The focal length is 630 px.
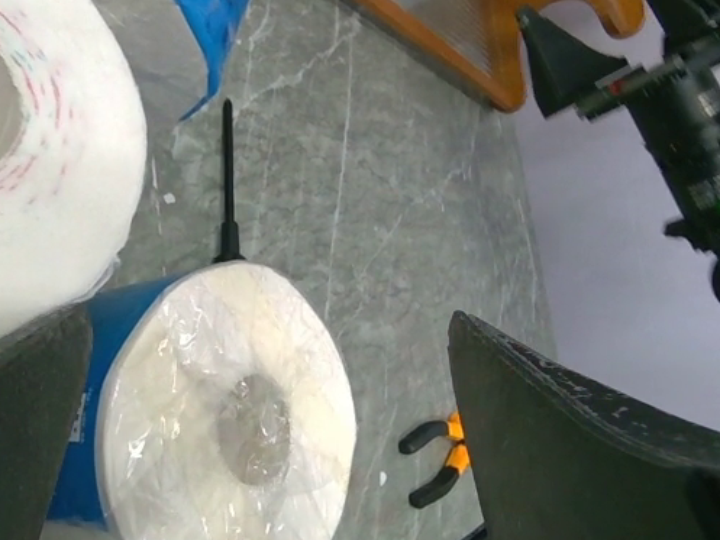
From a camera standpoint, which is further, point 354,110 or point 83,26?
point 354,110

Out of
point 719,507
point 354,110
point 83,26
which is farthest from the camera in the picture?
point 354,110

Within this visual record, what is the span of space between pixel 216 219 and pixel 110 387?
194 millimetres

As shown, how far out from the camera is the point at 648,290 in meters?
0.76

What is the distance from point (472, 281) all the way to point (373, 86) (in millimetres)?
217

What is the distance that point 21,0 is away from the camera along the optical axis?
0.14m

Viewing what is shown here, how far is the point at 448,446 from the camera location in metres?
0.52

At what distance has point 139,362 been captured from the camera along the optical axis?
16.8cm

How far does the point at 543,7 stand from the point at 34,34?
73.3 cm

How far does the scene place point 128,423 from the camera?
0.530 ft

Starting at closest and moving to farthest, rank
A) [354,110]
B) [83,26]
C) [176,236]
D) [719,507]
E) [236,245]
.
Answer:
[719,507], [83,26], [176,236], [236,245], [354,110]

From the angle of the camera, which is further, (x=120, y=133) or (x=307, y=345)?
(x=307, y=345)

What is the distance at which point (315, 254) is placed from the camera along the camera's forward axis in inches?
16.48

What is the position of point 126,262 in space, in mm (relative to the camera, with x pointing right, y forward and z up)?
(-112, 290, 3)

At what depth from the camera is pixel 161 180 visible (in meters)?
0.32

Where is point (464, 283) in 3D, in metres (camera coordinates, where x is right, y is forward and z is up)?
(0.097, 0.610, -0.012)

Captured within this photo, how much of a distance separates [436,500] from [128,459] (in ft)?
1.24

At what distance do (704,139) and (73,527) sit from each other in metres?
0.45

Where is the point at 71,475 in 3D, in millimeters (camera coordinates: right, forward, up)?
(-78, 163, -56)

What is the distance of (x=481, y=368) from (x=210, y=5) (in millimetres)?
165

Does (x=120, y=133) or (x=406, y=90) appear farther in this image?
(x=406, y=90)

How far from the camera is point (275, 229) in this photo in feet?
1.27

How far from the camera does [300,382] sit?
0.22 m
